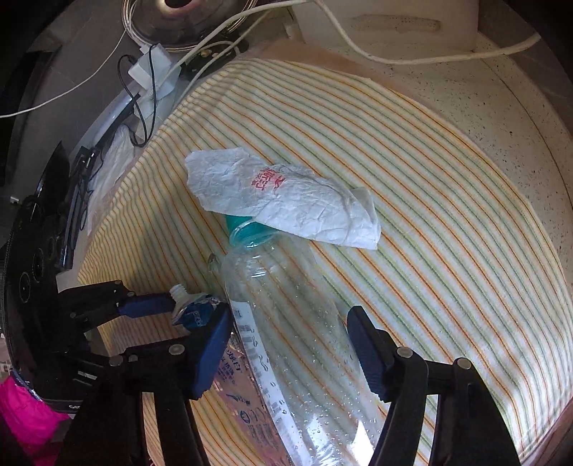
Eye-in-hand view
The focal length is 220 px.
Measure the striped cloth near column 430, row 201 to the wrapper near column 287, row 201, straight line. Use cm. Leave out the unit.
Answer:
9.2
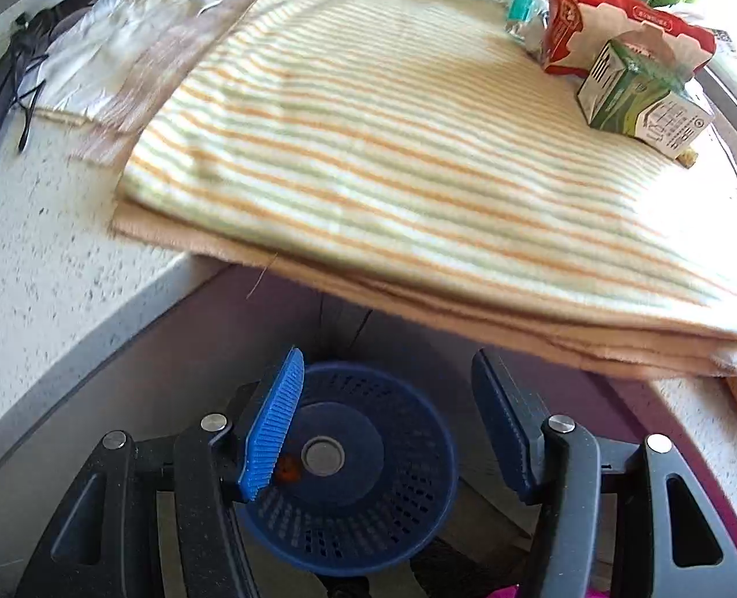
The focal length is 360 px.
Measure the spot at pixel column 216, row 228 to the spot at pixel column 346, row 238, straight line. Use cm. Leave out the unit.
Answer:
6.6
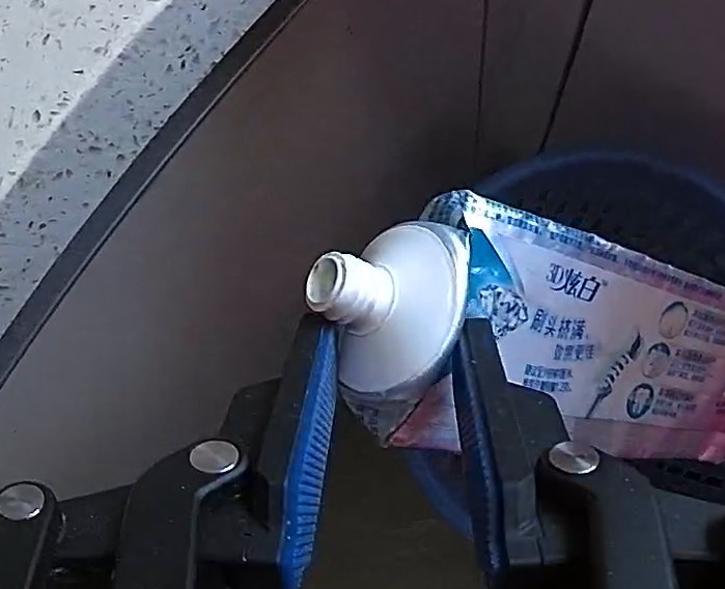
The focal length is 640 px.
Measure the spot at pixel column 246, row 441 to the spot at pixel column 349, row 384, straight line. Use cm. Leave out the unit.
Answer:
3.5
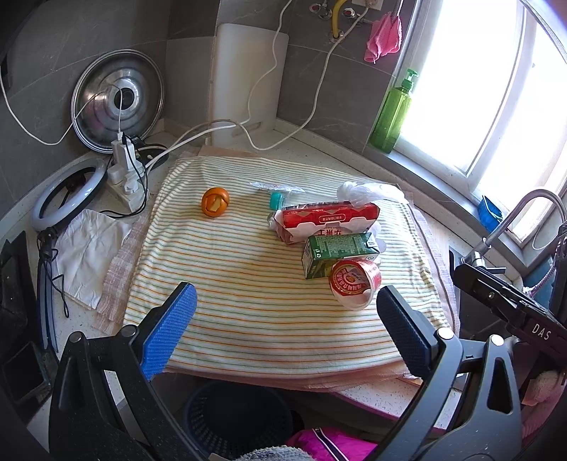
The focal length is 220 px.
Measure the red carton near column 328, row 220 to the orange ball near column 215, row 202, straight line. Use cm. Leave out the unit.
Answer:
20.2
